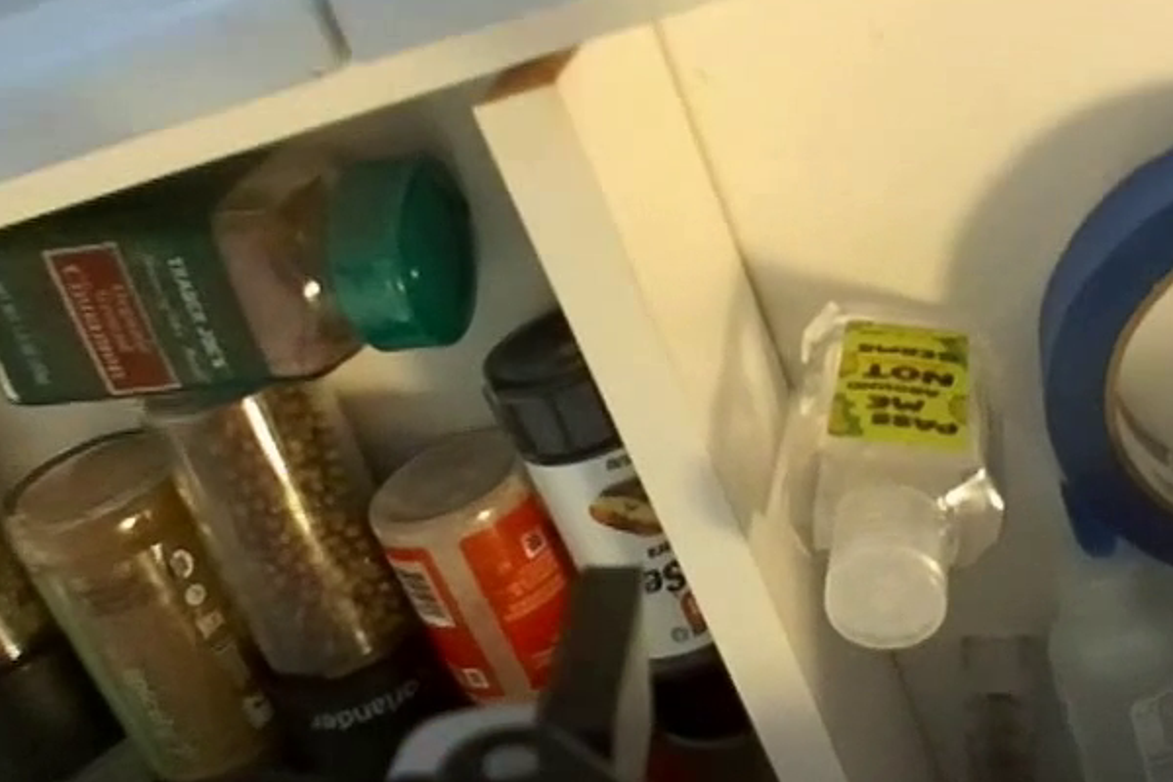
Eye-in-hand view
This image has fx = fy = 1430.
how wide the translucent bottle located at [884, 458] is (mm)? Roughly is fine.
46 mm.

